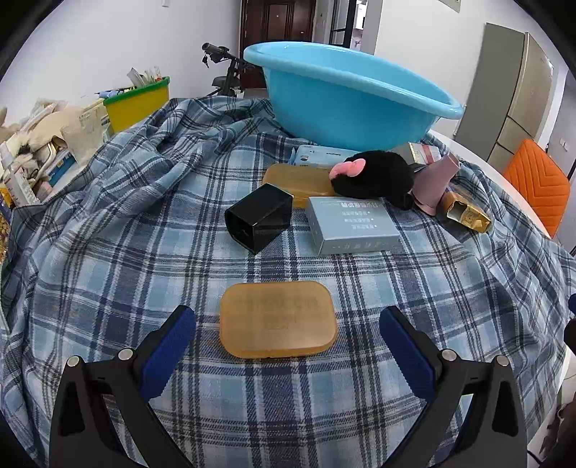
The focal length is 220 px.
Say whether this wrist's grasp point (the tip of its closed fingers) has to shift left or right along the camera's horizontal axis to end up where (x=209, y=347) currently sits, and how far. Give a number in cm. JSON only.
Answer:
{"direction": "left", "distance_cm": 4.4}

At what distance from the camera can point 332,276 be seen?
14.6cm

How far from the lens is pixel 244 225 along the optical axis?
0.14m

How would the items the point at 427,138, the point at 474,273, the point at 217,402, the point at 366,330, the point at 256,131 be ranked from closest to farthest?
1. the point at 217,402
2. the point at 366,330
3. the point at 474,273
4. the point at 256,131
5. the point at 427,138

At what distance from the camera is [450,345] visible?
0.11 m

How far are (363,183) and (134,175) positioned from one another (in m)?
0.21

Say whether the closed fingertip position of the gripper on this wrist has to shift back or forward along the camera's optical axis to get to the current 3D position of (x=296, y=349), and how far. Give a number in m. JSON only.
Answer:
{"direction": "back", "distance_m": 0.030}

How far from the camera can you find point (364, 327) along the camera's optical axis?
12.3 centimetres

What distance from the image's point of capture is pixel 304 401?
9.4cm

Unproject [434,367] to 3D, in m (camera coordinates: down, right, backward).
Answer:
(0.044, 0.051, -0.056)

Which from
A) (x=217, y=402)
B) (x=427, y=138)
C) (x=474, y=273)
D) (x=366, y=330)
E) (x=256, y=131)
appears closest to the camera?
(x=217, y=402)

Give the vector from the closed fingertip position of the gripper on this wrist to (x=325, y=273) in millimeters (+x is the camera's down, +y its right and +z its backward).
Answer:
(-14, 26, -17)

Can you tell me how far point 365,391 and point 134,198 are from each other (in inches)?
7.42

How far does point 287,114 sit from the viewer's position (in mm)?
227

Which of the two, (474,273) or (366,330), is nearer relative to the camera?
(366,330)

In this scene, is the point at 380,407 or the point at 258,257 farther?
the point at 258,257

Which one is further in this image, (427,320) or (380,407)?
(427,320)

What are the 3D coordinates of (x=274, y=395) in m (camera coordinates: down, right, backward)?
(0.079, -0.007, -0.095)

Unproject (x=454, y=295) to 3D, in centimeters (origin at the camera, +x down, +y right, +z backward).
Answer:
(4.2, 13.5, -13.9)

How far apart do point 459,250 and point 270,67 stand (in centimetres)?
24.1

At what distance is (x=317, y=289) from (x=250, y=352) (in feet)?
0.16

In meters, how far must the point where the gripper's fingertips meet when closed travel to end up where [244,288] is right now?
0.03

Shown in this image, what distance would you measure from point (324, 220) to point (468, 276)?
14.2 centimetres

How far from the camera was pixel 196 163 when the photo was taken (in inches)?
6.49

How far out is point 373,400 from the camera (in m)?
0.09

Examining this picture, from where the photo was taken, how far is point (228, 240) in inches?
6.26

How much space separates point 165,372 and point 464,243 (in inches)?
10.05
